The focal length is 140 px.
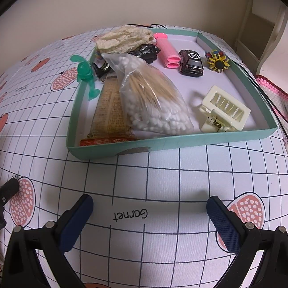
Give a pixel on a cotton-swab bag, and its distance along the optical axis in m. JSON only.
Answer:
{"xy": [153, 102], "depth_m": 0.112}

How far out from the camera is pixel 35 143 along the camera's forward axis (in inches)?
5.66

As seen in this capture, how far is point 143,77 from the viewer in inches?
4.49

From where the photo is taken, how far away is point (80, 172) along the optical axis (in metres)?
0.124

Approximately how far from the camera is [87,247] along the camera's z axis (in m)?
0.090

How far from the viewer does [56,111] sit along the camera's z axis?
6.52 inches

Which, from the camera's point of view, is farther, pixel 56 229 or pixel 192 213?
pixel 192 213

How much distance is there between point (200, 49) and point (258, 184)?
28.9cm

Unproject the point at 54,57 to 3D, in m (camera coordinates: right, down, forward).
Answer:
(-0.265, -0.266, 0.278)

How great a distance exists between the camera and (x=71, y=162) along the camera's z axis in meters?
0.129

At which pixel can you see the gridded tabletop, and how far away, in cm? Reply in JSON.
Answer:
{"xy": [168, 177], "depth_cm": 11.8}

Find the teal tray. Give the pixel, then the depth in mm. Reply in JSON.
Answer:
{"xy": [168, 140], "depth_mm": 114}

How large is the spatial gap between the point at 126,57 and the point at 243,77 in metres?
0.167

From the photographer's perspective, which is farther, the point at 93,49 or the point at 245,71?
the point at 93,49

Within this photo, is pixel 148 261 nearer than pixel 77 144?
Yes

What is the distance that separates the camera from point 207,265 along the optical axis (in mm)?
76

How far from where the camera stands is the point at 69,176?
0.122 metres

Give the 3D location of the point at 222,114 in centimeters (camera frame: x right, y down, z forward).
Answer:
(7.7, -3.1, 11.6)

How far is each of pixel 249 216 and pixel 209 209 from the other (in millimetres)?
58

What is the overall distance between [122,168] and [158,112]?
0.060m
